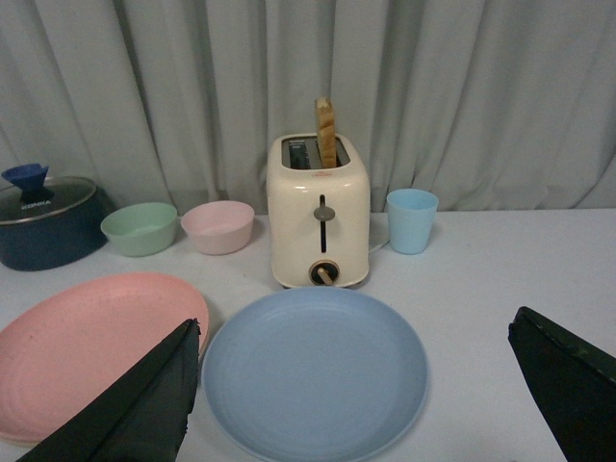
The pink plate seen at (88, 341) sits 45 cm from the camera.
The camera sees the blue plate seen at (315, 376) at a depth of 40 cm.
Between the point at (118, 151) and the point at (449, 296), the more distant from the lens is the point at (118, 151).
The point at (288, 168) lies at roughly 48 cm from the camera.
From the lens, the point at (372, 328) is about 45 cm away.
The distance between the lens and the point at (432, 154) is 64 cm.
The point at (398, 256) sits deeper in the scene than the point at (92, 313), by 12 cm.
